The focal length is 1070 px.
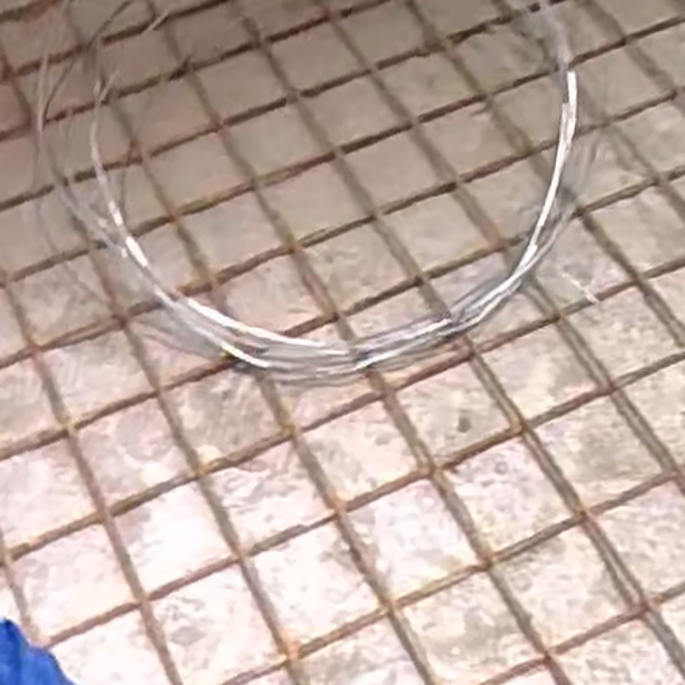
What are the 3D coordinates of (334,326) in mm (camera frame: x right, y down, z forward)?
(-5, -9, 615)

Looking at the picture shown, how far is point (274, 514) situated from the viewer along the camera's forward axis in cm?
56.1

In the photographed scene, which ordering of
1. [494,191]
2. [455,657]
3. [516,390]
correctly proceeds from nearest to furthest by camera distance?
[455,657] → [516,390] → [494,191]

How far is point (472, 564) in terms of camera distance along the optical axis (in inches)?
21.62

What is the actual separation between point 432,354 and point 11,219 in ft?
0.897

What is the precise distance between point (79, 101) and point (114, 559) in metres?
0.329

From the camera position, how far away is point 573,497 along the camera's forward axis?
0.570m

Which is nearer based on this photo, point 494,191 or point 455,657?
point 455,657

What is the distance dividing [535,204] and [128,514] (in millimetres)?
306

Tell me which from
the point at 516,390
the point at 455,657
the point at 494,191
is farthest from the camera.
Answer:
the point at 494,191

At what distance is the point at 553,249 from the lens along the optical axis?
0.641 meters

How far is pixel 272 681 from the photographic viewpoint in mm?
516

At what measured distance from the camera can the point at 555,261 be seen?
0.638 metres

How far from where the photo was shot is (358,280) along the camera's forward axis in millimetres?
636

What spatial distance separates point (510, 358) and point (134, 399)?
0.211 metres

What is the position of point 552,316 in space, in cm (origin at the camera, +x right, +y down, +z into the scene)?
(11.8, -1.5, 62.3)

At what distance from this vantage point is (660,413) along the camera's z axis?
0.597m

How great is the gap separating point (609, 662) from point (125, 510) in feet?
0.826

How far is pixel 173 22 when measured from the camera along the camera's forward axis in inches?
29.27

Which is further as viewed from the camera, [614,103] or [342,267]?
[614,103]

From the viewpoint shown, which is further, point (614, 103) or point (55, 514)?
point (614, 103)

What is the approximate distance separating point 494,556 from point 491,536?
0.011 metres

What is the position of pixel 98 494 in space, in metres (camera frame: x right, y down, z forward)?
(-0.129, 0.081, 0.556)
